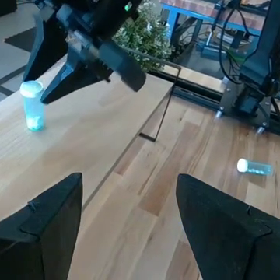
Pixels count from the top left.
**Question:** Okay, and how long is the green bottle at x=33, y=105? Give it in centimetres. Round it.
**Answer:** ~7 cm

**Question:** Say the depth of the green bottle at x=33, y=105. Give it in centimetres. Round it.
**Answer:** ~31 cm

**Question:** Determine whether the green bottle at x=33, y=105 is wider than 5 cm. (Y/N)
**Answer:** N

